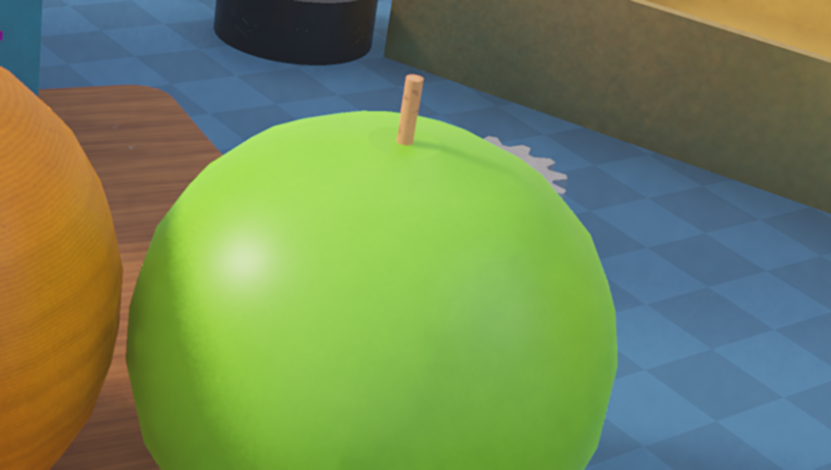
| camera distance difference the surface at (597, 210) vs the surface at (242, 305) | 17.7 cm |
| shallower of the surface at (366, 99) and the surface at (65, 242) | the surface at (65, 242) |
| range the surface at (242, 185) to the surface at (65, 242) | 2.6 cm |
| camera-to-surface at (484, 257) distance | 21.8 cm |
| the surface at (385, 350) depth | 21.0 cm |
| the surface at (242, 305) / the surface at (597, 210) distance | 19.1 cm |
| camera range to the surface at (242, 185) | 22.6 cm |
